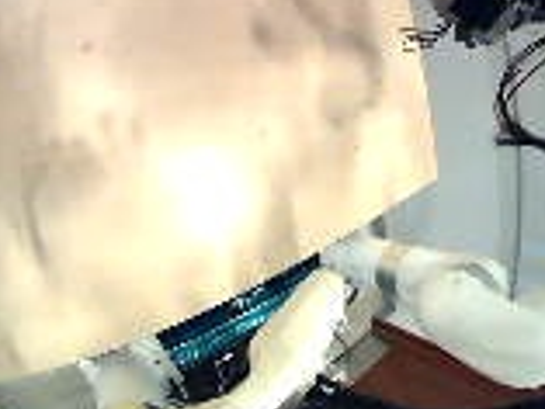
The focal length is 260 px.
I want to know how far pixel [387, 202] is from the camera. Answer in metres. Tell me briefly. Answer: Roughly 0.546 m.
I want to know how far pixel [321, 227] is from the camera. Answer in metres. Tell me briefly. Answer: Roughly 0.457 m.
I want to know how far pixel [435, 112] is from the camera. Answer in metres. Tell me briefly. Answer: Roughly 0.978 m.
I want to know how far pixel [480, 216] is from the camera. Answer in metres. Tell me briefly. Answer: Roughly 0.968 m.
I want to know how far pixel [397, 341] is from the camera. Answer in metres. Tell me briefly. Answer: Roughly 1.517 m.
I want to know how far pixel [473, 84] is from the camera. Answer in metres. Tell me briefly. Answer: Roughly 0.779 m.
